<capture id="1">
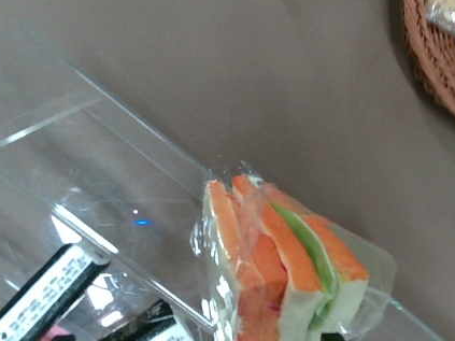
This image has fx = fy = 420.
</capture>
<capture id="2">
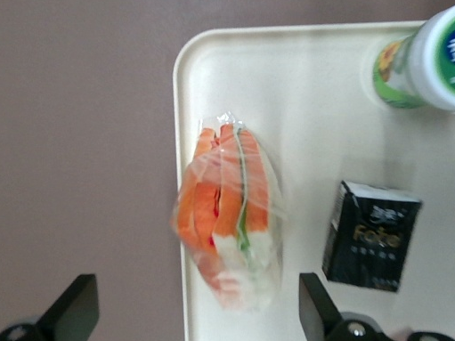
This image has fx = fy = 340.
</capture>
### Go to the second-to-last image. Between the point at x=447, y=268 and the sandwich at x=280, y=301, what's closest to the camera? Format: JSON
{"value": "sandwich at x=280, y=301"}

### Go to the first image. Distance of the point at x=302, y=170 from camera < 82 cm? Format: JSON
{"value": true}

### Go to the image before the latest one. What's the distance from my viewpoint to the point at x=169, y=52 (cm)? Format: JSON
{"value_cm": 41.1}

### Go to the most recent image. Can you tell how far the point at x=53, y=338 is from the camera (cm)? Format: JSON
{"value_cm": 10.5}

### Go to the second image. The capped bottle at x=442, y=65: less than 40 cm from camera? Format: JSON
{"value": true}

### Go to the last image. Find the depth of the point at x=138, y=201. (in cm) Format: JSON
{"value_cm": 28.5}

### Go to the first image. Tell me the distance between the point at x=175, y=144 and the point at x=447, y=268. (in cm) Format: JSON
{"value_cm": 31.9}

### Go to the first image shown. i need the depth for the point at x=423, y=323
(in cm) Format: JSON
{"value_cm": 42.1}

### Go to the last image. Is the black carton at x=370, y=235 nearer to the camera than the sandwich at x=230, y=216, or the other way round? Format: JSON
{"value": "sandwich"}

